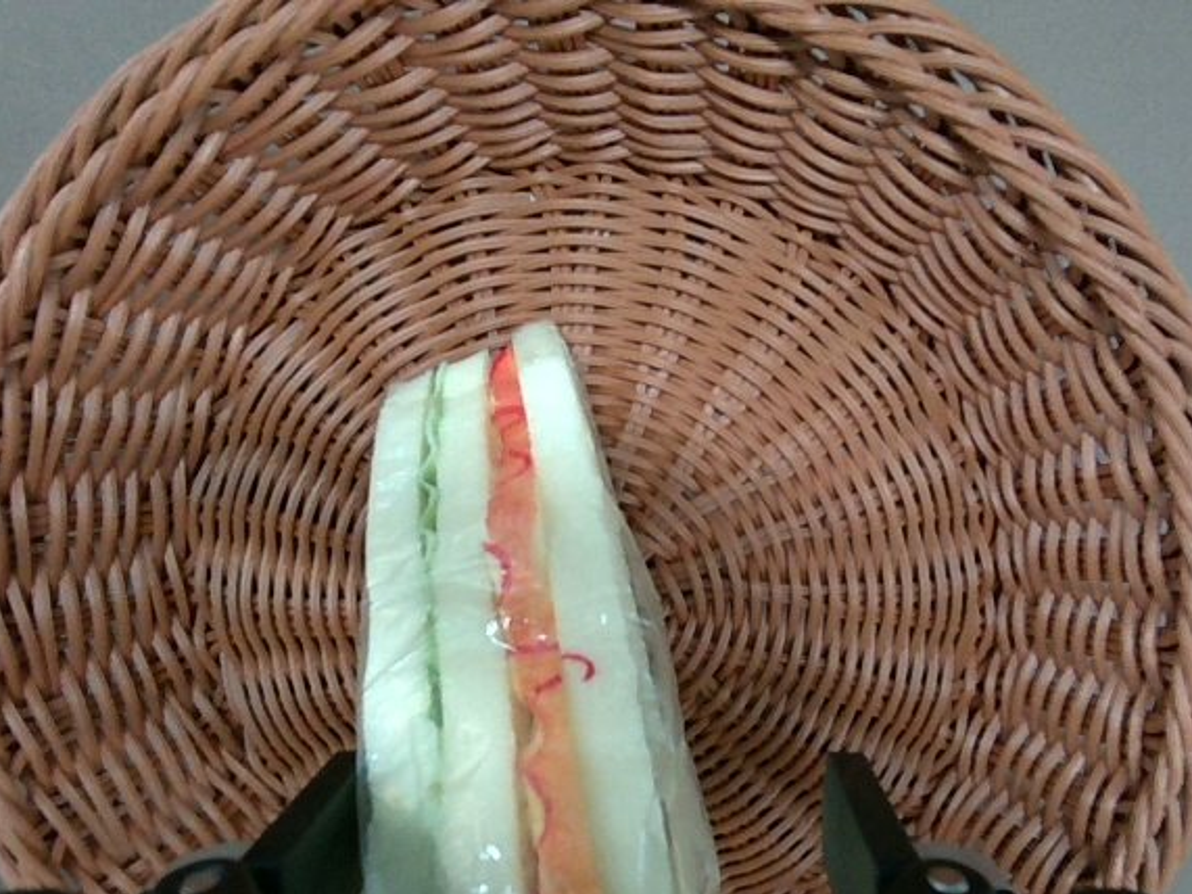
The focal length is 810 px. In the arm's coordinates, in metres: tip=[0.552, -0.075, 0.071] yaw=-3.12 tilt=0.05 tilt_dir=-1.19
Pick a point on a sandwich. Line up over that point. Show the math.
Sandwich: pixel (527, 732)
Where the gripper would land: (607, 771)
Gap right in the image ~ -0.013 m
Gap up in the image ~ 0.015 m
Image right, in the arm's axes = (cos(yaw), sin(yaw)) = (cos(-3.12), sin(-3.12)) = (-1.000, -0.022)
Image up, in the arm's axes = (-sin(yaw), cos(yaw)) = (0.022, -1.000)
Move = gap right * image right + gap up * image up = -0.013 * (-1.000, -0.022) + 0.015 * (0.022, -1.000) = (0.013, -0.015) m
Target = tip + move = (0.552, -0.075) + (0.013, -0.015) = (0.565, -0.090) m
Length of the move = sqrt(0.013**2 + (-0.015)**2) = 0.01985 m
Lined up before moving (within 0.02 m)? 0.01985 < 0.02, so yes
